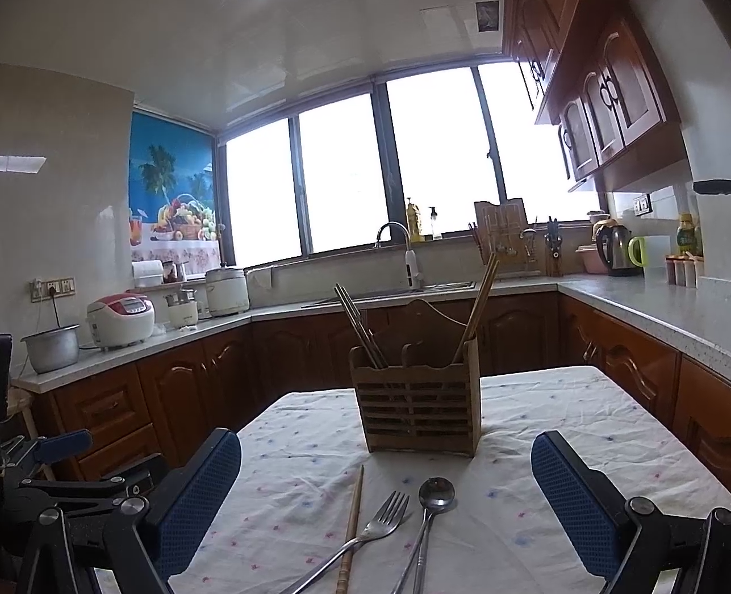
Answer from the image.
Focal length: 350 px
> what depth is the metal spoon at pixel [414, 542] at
24.0 cm
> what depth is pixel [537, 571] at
17.3 cm
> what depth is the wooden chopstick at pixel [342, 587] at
19.5 cm
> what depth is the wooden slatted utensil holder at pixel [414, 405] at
39.1 cm
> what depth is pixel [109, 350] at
115.5 cm
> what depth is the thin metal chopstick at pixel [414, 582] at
19.2 cm
